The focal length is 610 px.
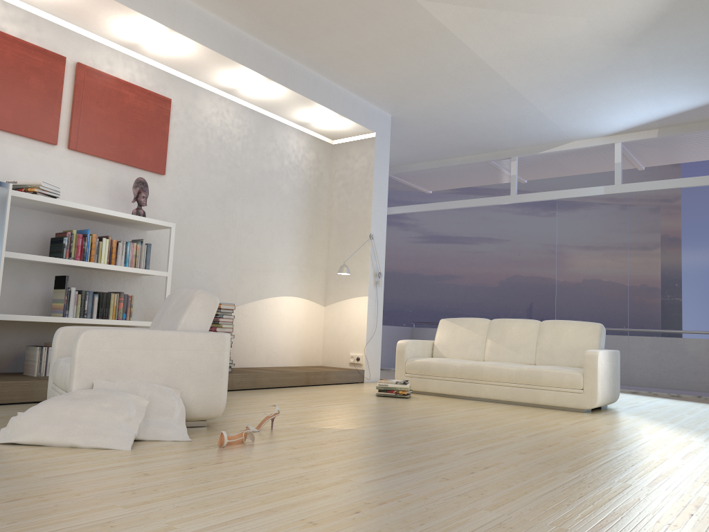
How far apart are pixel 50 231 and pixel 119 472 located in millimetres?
3410

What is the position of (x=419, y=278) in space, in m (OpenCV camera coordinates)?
(1.51, 0.28, 14.32)

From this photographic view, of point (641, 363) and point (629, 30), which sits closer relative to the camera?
point (629, 30)

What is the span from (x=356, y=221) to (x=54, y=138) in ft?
12.6

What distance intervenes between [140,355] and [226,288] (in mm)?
3398

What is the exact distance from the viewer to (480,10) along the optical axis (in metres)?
5.57

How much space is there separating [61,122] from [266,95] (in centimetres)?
232

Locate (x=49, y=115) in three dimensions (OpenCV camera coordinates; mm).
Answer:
(-2616, -1292, 5266)

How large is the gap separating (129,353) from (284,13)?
377 cm

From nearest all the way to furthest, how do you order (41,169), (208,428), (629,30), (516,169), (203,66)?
(208,428) → (41,169) → (629,30) → (203,66) → (516,169)

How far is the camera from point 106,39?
5.76 m

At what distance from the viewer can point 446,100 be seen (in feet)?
25.3

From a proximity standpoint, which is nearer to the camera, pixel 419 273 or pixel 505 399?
pixel 505 399

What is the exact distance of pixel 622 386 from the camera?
8306 mm

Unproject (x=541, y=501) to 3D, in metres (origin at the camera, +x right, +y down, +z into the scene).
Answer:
(0.73, 0.92, 2.40)

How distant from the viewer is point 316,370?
706 cm

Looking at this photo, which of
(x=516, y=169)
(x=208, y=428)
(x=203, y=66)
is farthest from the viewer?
(x=516, y=169)

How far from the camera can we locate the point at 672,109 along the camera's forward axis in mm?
7687

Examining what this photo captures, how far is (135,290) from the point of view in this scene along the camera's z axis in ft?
19.5

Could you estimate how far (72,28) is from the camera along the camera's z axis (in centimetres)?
549

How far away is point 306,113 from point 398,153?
293 centimetres

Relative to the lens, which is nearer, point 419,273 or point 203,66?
point 203,66

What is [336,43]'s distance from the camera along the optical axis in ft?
20.8
